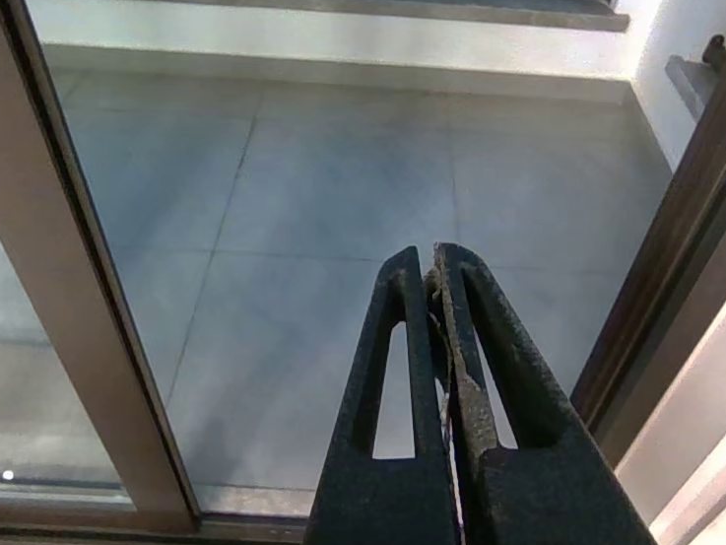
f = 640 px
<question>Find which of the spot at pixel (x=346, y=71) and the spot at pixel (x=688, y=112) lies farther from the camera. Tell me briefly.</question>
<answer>I'd go with the spot at pixel (x=346, y=71).</answer>
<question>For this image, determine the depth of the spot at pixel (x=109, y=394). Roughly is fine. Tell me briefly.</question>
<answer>The depth is 0.8 m.</answer>
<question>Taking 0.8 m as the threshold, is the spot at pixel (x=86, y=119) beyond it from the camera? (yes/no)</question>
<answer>yes</answer>
